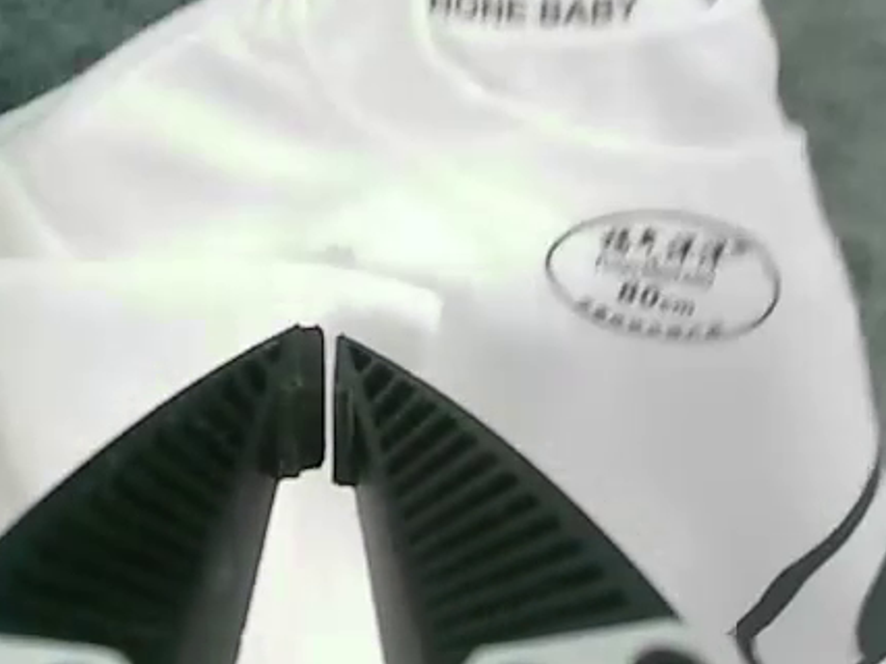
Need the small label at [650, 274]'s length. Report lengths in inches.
1.4in

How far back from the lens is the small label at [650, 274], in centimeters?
14.5cm

